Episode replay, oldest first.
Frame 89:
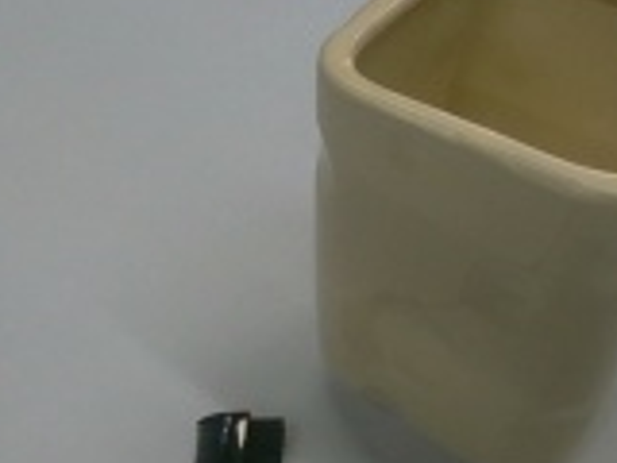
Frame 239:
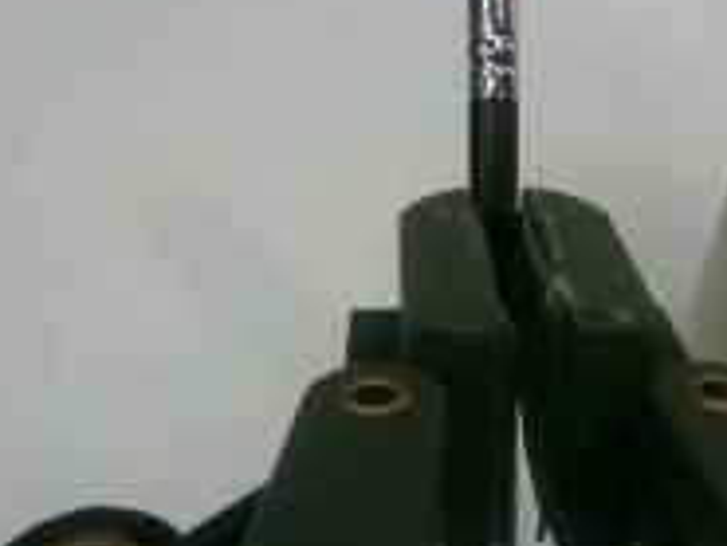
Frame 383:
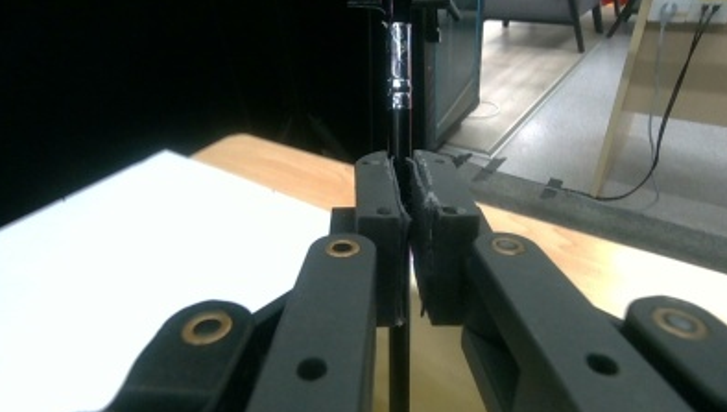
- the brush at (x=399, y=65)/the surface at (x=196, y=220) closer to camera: the brush at (x=399, y=65)
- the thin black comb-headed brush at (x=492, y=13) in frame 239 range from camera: 10.1 centimetres
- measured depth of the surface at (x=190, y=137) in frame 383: 118.0 centimetres
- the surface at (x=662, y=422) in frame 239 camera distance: 6.9 centimetres
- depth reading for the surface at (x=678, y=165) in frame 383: 154.7 centimetres
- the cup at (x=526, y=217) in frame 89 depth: 15.9 centimetres
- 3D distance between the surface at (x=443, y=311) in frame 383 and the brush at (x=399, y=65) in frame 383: 6.2 centimetres
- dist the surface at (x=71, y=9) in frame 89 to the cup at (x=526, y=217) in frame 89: 30.4 centimetres
